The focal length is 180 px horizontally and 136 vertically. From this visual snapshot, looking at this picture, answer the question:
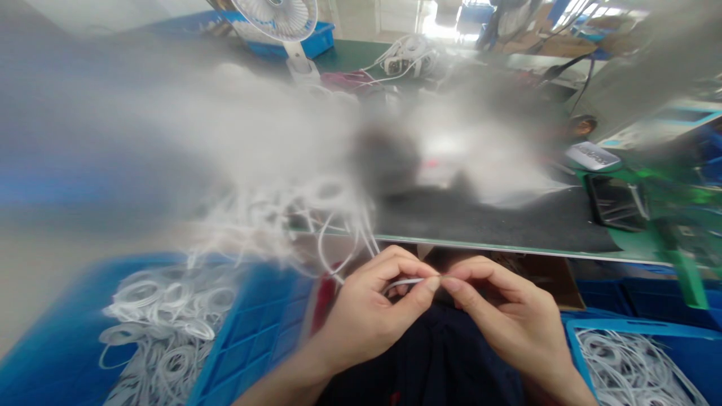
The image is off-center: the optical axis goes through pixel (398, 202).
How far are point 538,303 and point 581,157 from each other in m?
0.484

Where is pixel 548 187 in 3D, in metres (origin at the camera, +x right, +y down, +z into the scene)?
(0.302, -0.041, 0.357)

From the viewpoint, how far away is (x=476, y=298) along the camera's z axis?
0.155 m

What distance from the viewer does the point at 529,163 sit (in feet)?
1.266

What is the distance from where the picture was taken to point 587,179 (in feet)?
1.250

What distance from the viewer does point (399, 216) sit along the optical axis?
0.312 meters

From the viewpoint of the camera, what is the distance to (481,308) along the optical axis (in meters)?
0.150

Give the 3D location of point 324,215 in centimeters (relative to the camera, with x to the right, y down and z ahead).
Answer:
(-12.8, 2.8, 30.2)

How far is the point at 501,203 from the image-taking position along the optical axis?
13.17 inches

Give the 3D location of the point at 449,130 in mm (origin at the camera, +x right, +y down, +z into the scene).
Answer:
(127, -244, 448)

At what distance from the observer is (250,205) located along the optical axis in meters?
0.310

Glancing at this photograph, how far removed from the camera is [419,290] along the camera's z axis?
0.519ft

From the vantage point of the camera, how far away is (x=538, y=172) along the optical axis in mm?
373
